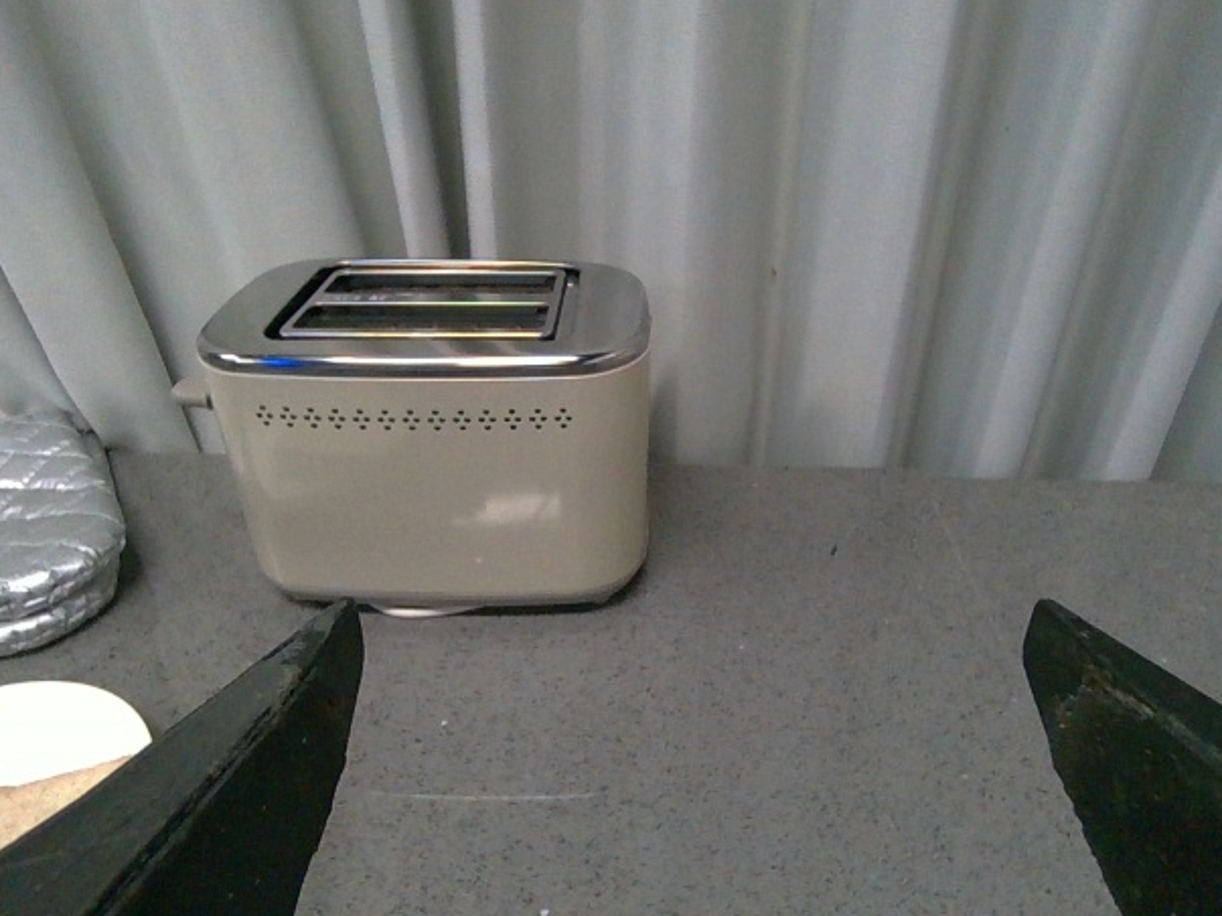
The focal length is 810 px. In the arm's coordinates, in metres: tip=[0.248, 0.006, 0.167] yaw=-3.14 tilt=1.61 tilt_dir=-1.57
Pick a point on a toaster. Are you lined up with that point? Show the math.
Toaster: at (436, 420)
Where the gripper would land if it went straight down: below the image
Offset right in the image ≈ -0.106 m
Offset up in the image ≈ 0.307 m
Image right, in the arm's axes = (cos(yaw), sin(yaw)) = (cos(-3.14), sin(-3.14)) = (-1.000, -0.002)
Image up, in the arm's axes = (-sin(yaw), cos(yaw)) = (0.002, -1.000)
Move = offset right * image right + offset up * image up = -0.106 * (-1.000, -0.002) + 0.307 * (0.002, -1.000) = (0.107, -0.307) m
Target = tip + move = (0.248, 0.006) + (0.107, -0.307) = (0.355, -0.301) m
Length of the move = sqrt(0.107^2 + (-0.307)^2) = 0.325 m
Lined up (within 0.02 m)? 0.325 >= 0.02, so no
